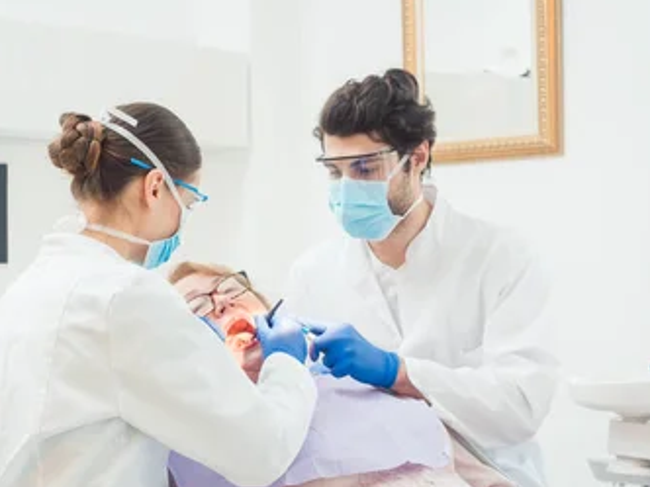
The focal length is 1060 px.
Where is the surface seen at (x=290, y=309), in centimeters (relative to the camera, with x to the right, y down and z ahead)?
(-7, 14, 231)

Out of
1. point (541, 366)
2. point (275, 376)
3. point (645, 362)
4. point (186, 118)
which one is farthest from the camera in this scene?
point (186, 118)

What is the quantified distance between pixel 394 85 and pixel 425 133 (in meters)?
0.12

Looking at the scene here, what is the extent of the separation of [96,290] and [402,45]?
2693 millimetres

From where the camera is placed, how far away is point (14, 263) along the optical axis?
12.6 ft

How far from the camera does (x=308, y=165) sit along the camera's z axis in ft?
14.0

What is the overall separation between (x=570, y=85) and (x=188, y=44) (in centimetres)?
148

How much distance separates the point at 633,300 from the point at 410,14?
1301 millimetres

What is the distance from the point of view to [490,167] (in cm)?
364

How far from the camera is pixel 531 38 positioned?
3.52 meters

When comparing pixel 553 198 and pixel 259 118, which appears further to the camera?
pixel 259 118

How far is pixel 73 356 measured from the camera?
1.35 metres

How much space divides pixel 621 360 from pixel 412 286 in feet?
4.37

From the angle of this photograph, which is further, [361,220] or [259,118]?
[259,118]

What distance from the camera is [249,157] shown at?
421cm

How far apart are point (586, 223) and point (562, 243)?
4.0 inches

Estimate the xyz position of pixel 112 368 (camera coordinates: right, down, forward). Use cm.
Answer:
(-27, 16, 135)

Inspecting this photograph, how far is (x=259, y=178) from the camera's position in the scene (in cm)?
418

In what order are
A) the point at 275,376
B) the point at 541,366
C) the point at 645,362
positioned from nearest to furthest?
1. the point at 275,376
2. the point at 541,366
3. the point at 645,362

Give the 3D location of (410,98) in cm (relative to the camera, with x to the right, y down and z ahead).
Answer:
(17, -29, 214)

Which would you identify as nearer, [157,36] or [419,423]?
[419,423]

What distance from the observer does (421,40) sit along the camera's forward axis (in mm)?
3811

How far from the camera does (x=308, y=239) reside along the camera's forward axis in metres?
4.23
